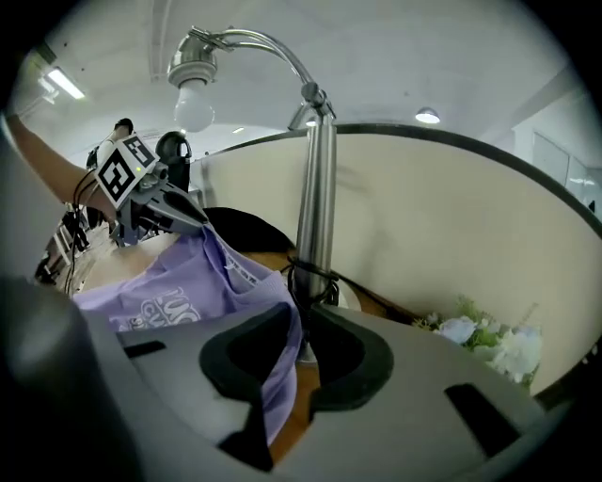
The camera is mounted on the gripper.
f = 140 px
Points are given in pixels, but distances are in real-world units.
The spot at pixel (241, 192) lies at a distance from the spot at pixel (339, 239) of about 39.7 centimetres.
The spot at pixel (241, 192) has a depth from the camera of 47.9 centimetres.
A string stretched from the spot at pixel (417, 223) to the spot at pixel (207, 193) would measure 113.3 centimetres.
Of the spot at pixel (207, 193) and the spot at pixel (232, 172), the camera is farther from the spot at pixel (207, 193).
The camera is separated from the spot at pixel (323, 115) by 8.0 centimetres.
